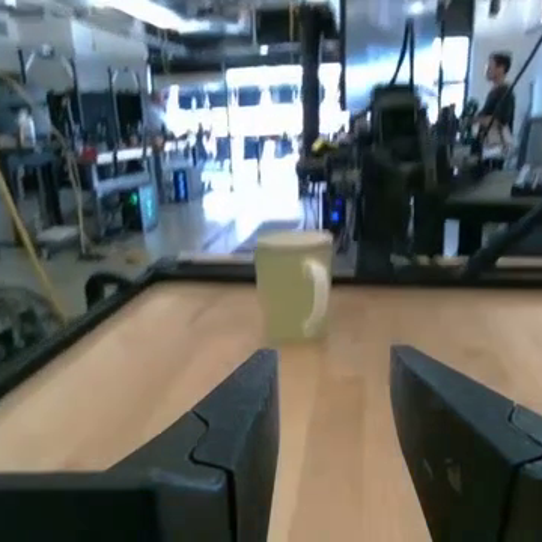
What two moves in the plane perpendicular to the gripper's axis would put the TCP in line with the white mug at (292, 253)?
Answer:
0.4 cm left, then 10.3 cm down.
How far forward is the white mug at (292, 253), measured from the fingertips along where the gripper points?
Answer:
Roughly 41.4 cm.
